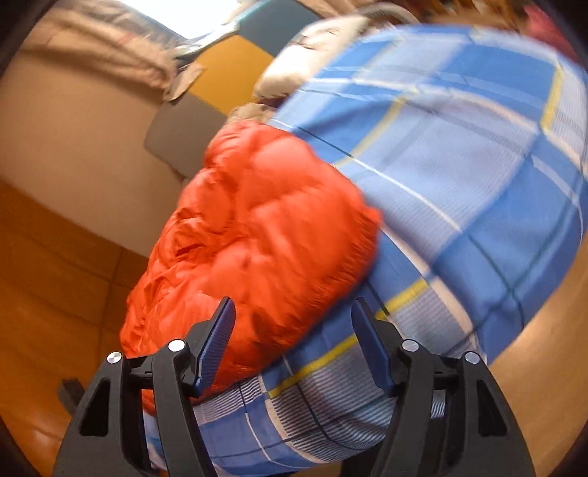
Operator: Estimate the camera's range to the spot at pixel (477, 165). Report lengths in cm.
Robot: The z-distance from the camera to the spot at pixel (477, 165) is 12.9 cm.
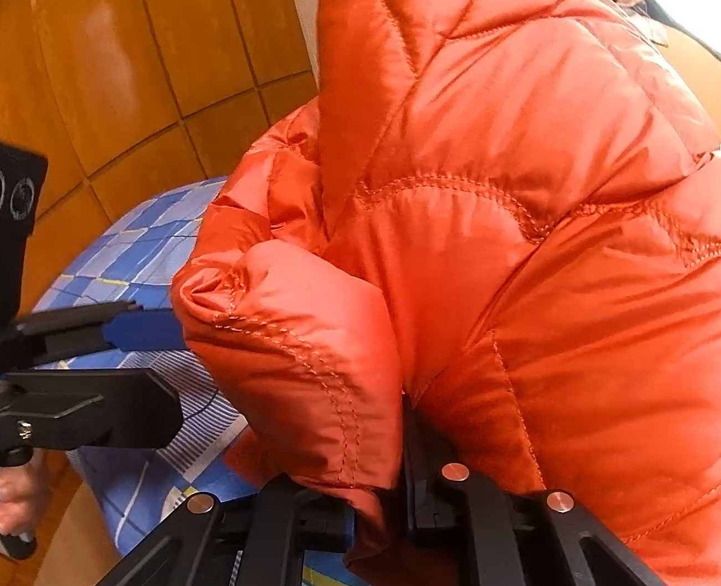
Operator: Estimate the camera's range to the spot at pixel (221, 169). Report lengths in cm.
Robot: The z-distance from the camera to the spot at pixel (221, 169) is 112.1 cm.
